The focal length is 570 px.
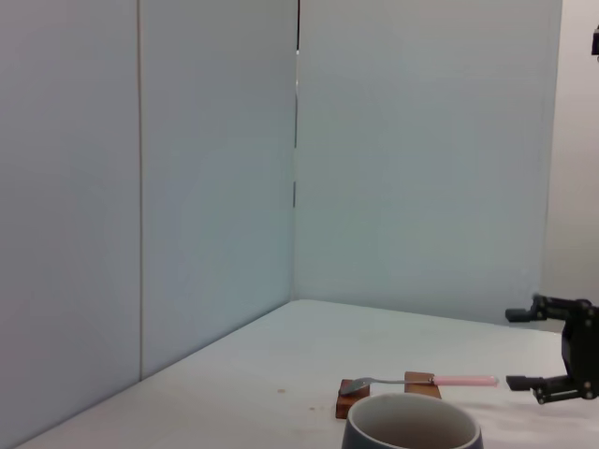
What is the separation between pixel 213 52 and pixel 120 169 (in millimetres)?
229

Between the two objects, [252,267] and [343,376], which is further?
[252,267]

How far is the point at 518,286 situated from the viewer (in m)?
0.87

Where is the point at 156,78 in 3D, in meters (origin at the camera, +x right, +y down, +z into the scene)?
(-0.149, -0.162, 0.625)

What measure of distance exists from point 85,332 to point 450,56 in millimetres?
650

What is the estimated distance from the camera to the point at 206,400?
0.58m

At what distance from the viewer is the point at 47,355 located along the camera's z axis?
512mm

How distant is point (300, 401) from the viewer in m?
0.58

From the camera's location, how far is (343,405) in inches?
21.22

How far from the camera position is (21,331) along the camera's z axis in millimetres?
486

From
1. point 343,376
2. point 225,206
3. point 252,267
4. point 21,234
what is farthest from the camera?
point 252,267

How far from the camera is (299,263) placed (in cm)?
98.3

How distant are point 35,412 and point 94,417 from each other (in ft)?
0.18

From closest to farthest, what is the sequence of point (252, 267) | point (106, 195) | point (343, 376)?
1. point (106, 195)
2. point (343, 376)
3. point (252, 267)

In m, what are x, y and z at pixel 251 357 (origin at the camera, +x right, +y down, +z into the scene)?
(-0.051, 0.162, 0.703)

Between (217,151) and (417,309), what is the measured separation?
0.42 metres

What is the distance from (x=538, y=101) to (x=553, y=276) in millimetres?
1230

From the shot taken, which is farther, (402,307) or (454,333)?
(402,307)

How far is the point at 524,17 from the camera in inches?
32.81

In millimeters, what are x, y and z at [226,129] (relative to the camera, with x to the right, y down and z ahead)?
(-88, -130, 762)

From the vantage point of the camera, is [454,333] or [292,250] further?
[292,250]

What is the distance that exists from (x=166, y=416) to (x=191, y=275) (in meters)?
0.20

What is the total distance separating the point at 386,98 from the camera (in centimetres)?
90.9
